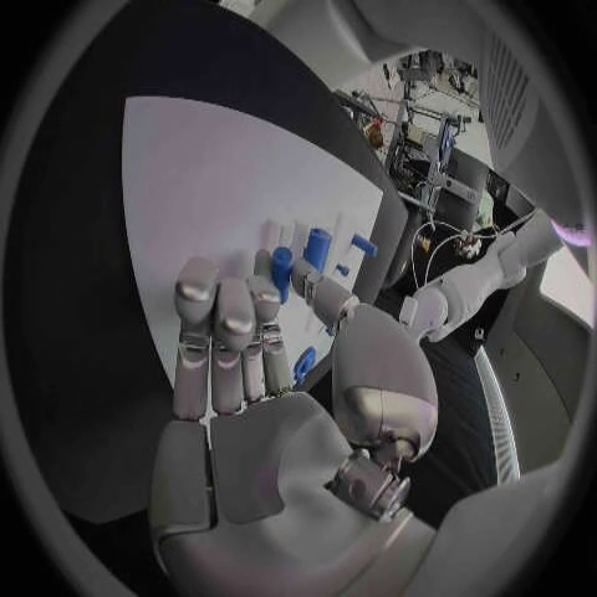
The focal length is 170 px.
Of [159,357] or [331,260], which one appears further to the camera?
[331,260]

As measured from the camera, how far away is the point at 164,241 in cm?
8.9

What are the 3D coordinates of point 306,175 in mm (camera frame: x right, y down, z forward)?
(12, -96, 147)

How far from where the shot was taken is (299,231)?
0.173m

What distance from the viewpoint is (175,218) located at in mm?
88

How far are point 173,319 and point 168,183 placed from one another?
8.4 centimetres

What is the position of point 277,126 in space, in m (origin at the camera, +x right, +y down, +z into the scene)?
(-0.013, -0.109, 0.106)

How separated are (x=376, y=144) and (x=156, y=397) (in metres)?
1.628

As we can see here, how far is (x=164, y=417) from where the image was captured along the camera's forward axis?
152mm

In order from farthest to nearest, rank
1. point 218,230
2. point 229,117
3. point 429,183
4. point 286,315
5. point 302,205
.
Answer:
point 429,183 > point 286,315 > point 302,205 > point 218,230 > point 229,117

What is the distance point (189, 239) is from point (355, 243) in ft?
0.776

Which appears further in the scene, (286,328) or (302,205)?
(286,328)

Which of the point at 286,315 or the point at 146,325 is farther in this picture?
the point at 286,315

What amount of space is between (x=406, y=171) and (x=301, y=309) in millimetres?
1312

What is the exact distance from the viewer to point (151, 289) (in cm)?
9.3

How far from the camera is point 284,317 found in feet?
0.719

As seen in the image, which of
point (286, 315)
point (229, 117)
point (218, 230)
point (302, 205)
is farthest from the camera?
point (286, 315)

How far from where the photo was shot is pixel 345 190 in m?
0.196

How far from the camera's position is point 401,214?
1.443ft

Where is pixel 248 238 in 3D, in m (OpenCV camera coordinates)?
(-0.039, -0.041, 0.136)

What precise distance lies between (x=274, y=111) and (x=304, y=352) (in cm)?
30.9

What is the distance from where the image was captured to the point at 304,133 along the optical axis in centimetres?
12.3
